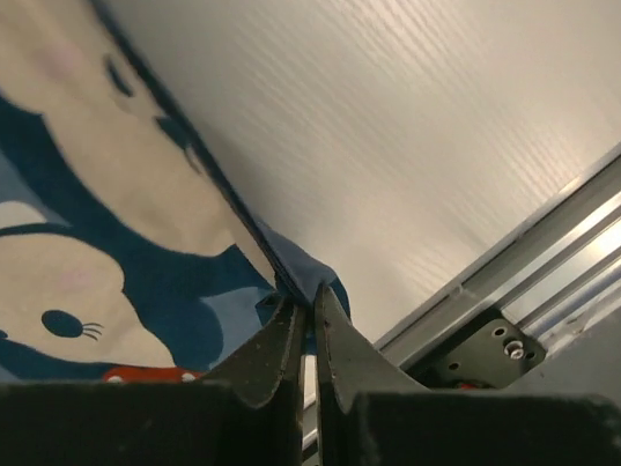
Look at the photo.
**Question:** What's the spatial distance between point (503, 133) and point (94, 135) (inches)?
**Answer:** It comes to 7.7 in.

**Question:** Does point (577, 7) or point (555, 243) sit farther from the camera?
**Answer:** The more distant is point (555, 243).

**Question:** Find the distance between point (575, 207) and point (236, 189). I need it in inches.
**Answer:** roughly 7.8 in

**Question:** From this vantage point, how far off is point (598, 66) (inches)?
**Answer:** Point (598, 66) sits about 8.5 in away.

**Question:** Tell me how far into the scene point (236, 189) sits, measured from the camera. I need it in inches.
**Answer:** Maybe 8.9 in.

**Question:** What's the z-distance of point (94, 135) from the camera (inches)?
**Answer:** Roughly 7.8 in.

